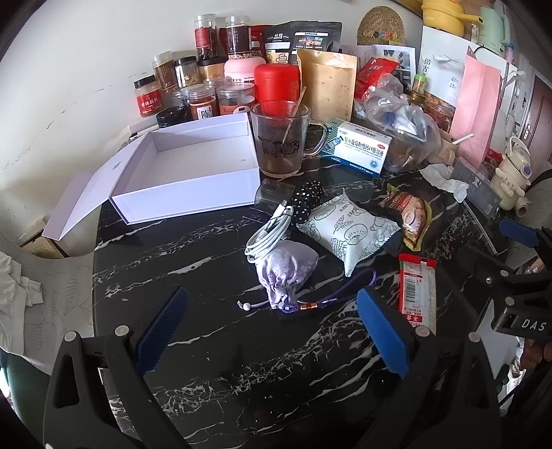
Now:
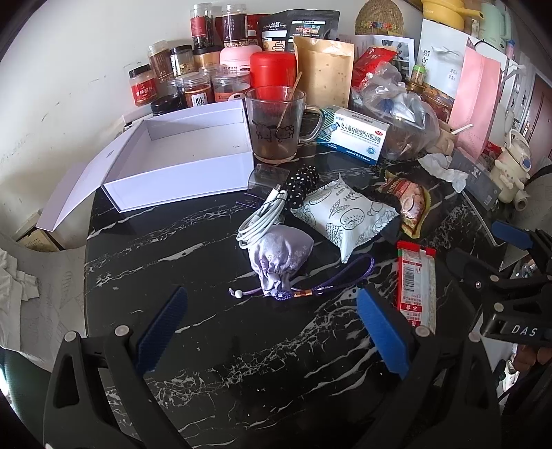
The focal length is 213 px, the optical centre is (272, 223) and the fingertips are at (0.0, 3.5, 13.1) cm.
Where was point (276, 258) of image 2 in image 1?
[283, 273]
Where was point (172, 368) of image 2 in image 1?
[181, 375]
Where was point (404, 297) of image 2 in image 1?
[405, 308]
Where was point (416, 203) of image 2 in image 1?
[418, 217]
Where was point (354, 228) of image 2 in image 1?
[357, 243]
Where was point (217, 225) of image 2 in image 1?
[224, 239]
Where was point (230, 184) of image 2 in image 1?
[237, 199]
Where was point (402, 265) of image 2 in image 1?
[403, 277]
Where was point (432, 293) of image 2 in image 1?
[432, 303]
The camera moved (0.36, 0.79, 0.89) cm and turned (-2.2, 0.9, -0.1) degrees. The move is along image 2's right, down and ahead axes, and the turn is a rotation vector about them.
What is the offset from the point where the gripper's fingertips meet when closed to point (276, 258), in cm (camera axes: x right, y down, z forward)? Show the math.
Same point in image 1: (283, 273)
Lens distortion: small
Without the rotation = (283, 273) rotated by (2.2, -0.9, 0.1) degrees = (279, 264)
Shift in y = 264 - 258 = 6 px, too small to triangulate
Depth ~ 18.8 cm
Right of the camera = (x - centre x) * depth / focal length = (276 - 272) * 18.8 / 213 = 0.4 cm
Down from the camera = (y - centre y) * depth / focal length = (258 - 223) * 18.8 / 213 = 3.1 cm
Offset = (right, down, depth) - fingertips = (0.4, 3.1, 18.8) - (0.0, 3.5, 13.1) = (0.4, -0.4, 5.7) cm
Between the fingers? no
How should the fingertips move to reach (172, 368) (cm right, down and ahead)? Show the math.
Same point in image 1: (181, 375)
Lens distortion: too large to triangulate
Depth ~ 15.0 cm
Right of the camera ~ -9.5 cm
Down from the camera ~ 13.7 cm
Offset = (right, down, depth) - fingertips = (-9.5, 13.7, 15.0) - (0.0, 3.5, 13.1) = (-9.5, 10.2, 1.9) cm
Between the fingers? no
